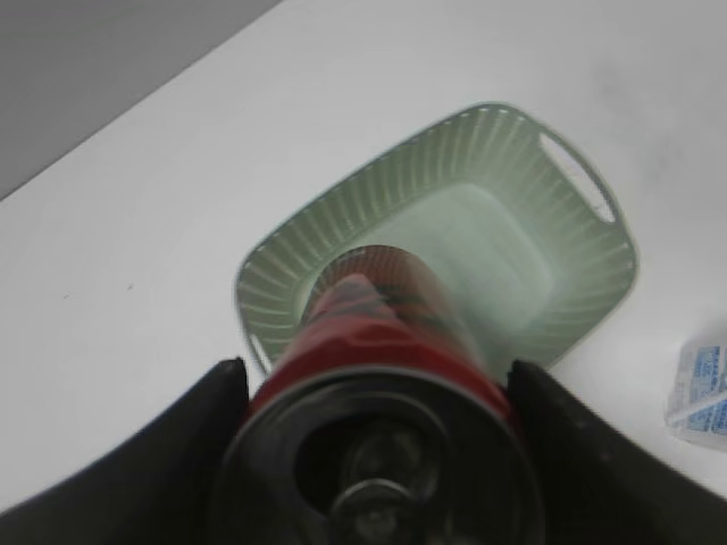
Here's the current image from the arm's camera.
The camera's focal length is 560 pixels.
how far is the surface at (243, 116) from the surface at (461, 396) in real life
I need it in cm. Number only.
38.9

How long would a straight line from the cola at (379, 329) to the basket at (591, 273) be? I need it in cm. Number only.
28.8

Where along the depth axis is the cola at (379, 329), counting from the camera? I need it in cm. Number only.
10.0

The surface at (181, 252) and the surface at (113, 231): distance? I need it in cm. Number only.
5.6

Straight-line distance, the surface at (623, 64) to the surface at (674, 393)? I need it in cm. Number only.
24.5

